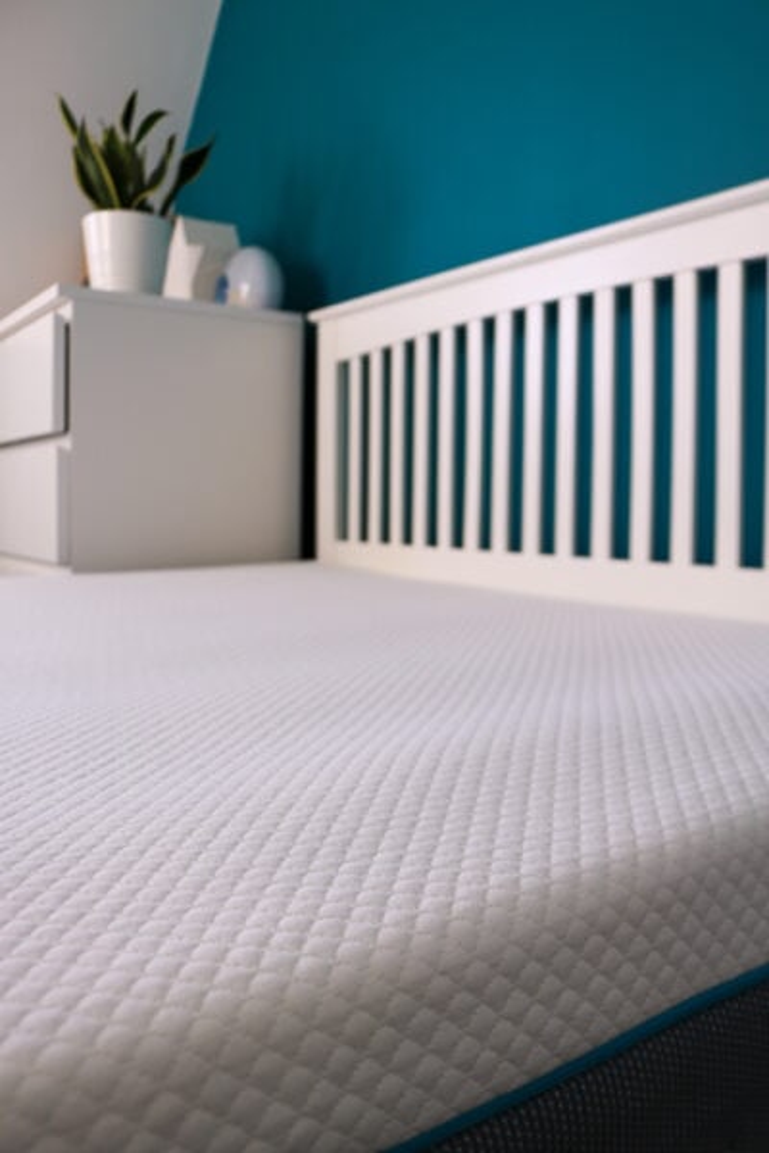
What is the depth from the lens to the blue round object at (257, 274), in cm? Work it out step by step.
Edges: (254, 246), (254, 308)
True size across the view ≈ 12.5 cm
Size in pixels = 308 - 246 = 62 px
Focal length ≈ 1040 px
Depth = focal length · true size / size in pixels = 1040 · 12.5 / 62 = 209.7 cm
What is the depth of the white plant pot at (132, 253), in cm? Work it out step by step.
Edges: (82, 236), (170, 236)
True size across the view ≈ 17.5 cm
Size in pixels = 170 - 82 = 88 px
Depth = focal length · true size / size in pixels = 1040 · 17.5 / 88 = 206.8 cm
